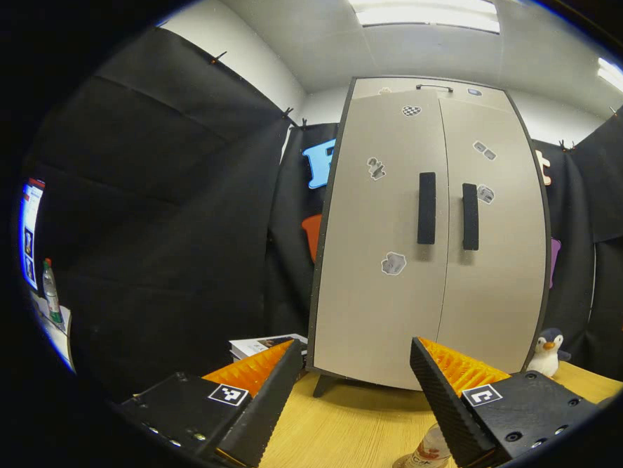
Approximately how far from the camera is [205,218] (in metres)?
0.890

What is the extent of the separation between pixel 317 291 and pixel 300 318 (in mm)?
817

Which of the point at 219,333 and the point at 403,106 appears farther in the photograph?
the point at 219,333

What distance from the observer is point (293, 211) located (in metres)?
1.245

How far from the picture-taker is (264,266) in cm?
121.7

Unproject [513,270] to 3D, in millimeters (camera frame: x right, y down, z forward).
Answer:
(382, 79, 294)

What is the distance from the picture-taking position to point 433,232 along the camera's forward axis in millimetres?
373

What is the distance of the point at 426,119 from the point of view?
42.9cm

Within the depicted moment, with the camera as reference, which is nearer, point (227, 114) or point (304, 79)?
point (227, 114)

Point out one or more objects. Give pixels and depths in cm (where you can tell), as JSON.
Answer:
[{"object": "smooth wooden tabletop", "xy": [345, 429]}, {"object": "clear bottle", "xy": [431, 445]}, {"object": "beige cabinet", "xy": [429, 232], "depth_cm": 37.6}, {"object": "round coaster", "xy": [410, 467]}]

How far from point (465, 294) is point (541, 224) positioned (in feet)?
0.813

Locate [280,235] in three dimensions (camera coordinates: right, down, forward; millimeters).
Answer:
(-170, 10, 1231)

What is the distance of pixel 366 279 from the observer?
42.4cm

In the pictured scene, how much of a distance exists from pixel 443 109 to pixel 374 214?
37.3cm

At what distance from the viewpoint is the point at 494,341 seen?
0.278m

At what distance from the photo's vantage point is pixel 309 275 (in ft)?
3.938

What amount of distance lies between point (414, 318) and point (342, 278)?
174 mm

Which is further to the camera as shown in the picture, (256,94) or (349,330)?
(256,94)
